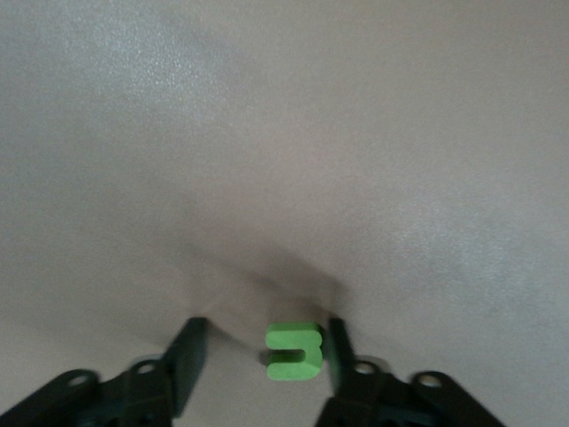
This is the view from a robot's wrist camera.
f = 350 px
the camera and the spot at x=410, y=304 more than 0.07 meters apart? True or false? True
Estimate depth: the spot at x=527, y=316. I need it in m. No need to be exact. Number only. 0.15
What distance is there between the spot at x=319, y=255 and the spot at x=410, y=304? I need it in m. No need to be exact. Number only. 0.05
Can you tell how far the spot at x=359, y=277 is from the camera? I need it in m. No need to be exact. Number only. 0.15
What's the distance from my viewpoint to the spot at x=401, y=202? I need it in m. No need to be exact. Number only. 0.14
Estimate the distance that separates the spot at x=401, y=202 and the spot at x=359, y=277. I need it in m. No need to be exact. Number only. 0.04
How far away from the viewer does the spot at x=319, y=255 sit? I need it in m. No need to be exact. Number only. 0.15
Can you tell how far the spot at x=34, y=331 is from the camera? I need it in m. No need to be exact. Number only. 0.15
